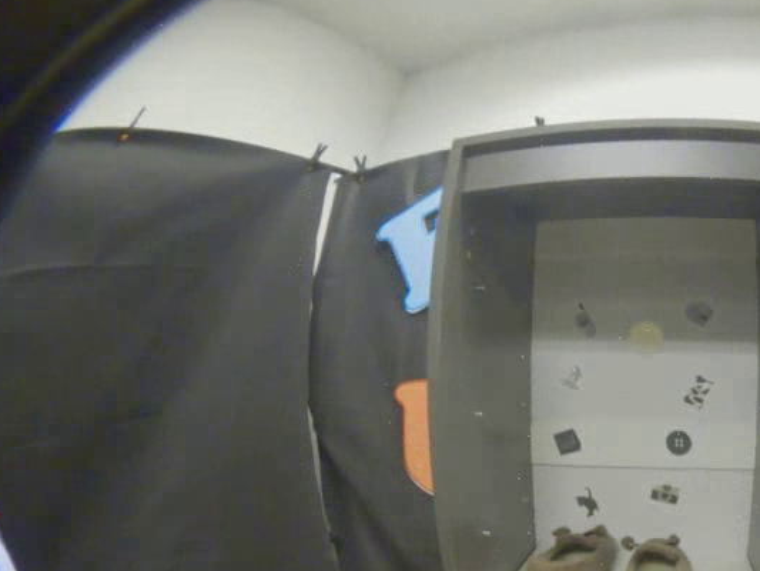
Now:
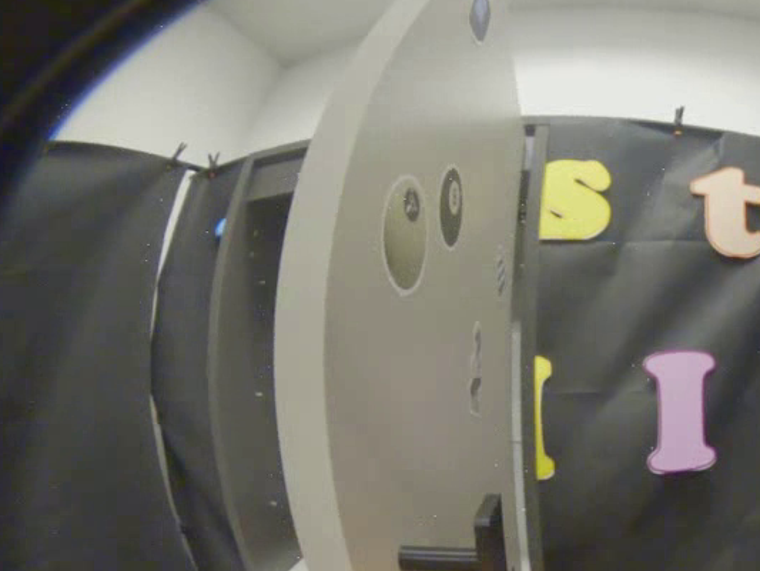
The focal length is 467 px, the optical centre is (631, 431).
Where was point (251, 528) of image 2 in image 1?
[460, 551]
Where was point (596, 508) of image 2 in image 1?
out of view
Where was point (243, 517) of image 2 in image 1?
[454, 539]
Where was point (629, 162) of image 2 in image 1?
out of view
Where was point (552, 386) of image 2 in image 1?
out of view
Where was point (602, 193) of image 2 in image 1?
out of view
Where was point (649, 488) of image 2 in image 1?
out of view
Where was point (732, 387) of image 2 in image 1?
out of view
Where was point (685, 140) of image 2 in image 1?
out of view
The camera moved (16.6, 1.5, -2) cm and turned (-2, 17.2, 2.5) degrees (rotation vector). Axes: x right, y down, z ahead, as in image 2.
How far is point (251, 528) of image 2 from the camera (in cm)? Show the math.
In image 1: (460, 551)
Lens distortion: too large to triangulate
Depth: about 44.9 cm
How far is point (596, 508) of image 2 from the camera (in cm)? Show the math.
In image 1: out of view, so can't triangulate
Depth: about 116.2 cm
